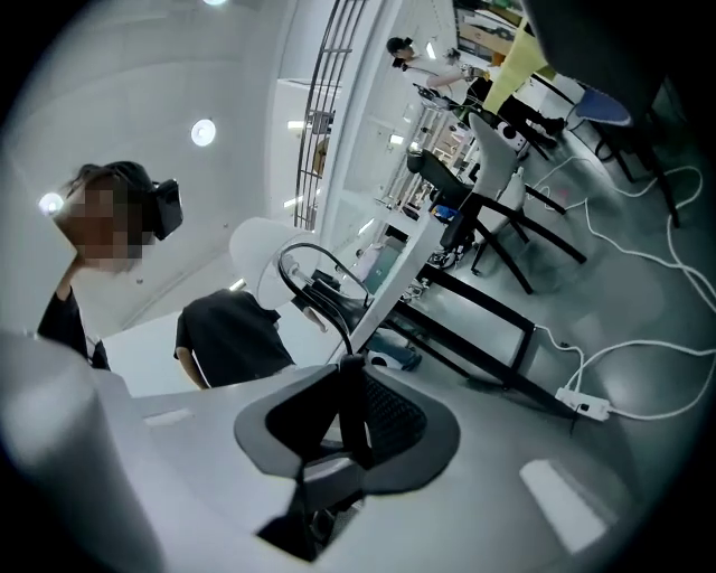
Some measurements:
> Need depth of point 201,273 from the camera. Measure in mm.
roughly 4655 mm
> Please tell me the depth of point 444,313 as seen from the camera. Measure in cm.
roughly 163.0 cm
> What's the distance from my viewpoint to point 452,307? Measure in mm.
roughly 1562 mm
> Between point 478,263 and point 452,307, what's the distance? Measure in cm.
roughly 50.8 cm
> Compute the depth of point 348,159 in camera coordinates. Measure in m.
roughly 2.598 m
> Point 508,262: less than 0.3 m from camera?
no
